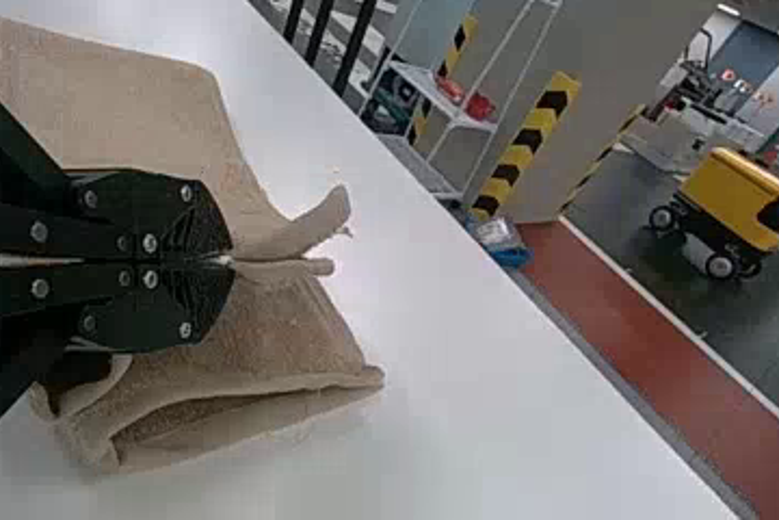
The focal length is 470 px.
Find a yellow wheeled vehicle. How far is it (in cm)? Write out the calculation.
Location: (736, 200)
Edges: (690, 176), (773, 252)
Size in pixels = √((773 - 690)² + (252 - 176)²) = 113 px
Physical size ≈ 75.1 cm
Depth = focal length × physical size / size in pixels = 470 × 75.1 / 113 = 312.4 cm
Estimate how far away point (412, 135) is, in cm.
267.5
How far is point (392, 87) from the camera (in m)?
2.828
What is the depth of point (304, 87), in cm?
63.1
